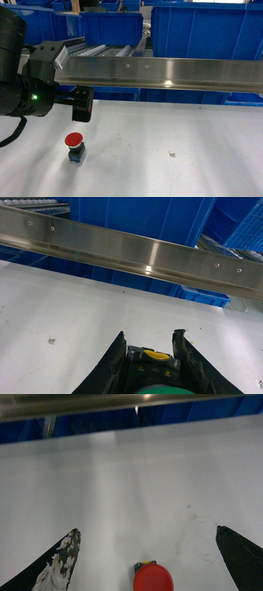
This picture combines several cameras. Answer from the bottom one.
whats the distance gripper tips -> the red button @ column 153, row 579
0.074 m
